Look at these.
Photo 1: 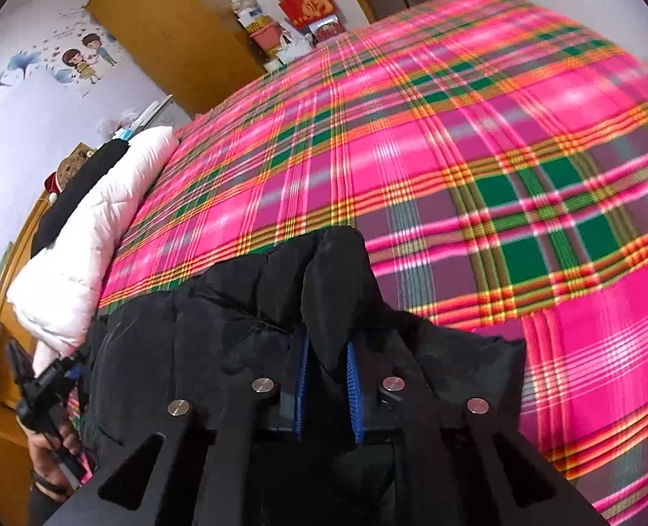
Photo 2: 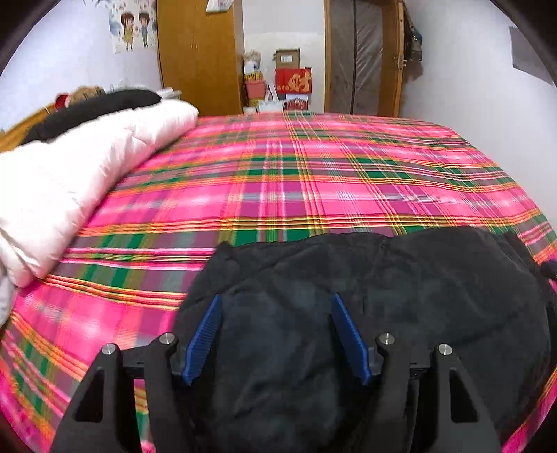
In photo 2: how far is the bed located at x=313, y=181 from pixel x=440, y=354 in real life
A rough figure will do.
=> My estimate is 0.39m.
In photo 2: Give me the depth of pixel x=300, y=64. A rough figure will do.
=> Close to 1.79m.
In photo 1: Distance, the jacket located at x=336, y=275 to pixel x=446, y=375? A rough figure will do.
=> I get 0.09m.
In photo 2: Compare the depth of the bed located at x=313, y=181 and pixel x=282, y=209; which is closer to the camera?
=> Pixel x=282, y=209 is nearer.
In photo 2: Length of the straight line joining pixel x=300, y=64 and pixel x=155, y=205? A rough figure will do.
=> Roughly 2.42m.
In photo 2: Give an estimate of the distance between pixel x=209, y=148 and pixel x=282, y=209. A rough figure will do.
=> Somewhere around 0.40m.
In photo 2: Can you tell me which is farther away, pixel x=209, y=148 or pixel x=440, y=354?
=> The farther one is pixel x=209, y=148.
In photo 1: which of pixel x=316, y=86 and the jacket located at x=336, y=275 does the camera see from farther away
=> Pixel x=316, y=86.
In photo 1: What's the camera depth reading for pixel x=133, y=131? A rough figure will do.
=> That's 1.09m.
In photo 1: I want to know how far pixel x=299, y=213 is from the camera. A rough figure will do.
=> I'd say 0.33m.
